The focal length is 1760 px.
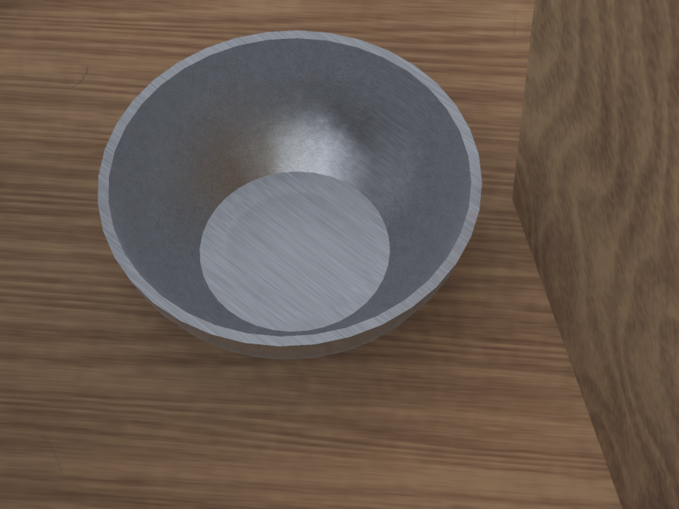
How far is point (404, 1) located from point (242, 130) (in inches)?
3.27

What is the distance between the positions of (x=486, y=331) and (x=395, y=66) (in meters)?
0.082

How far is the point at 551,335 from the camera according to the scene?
514 mm

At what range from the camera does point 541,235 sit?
512 mm

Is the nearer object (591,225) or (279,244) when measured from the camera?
(591,225)

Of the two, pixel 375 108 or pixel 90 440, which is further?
pixel 375 108

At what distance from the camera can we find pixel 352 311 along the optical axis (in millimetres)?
515

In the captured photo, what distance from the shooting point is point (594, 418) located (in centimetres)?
49.4

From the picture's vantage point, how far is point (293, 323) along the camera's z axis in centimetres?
51.3

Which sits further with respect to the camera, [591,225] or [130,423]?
[130,423]

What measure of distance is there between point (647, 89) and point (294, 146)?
17.8 centimetres

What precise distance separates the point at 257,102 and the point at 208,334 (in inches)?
3.69

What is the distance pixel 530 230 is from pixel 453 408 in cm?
6.1

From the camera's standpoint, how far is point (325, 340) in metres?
0.467

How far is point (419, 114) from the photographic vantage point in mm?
520

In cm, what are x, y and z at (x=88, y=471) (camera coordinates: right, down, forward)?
(-7.0, 6.1, 49.3)

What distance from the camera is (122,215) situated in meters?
0.503

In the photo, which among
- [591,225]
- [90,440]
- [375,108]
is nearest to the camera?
[591,225]

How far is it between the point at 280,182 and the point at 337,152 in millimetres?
20

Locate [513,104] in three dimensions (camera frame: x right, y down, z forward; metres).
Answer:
(0.055, -0.048, 0.560)

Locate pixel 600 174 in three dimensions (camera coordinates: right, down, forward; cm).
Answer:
(6.4, -2.0, 43.5)

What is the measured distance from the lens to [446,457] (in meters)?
0.493

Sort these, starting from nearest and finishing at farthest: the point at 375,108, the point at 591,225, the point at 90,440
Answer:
the point at 591,225
the point at 90,440
the point at 375,108
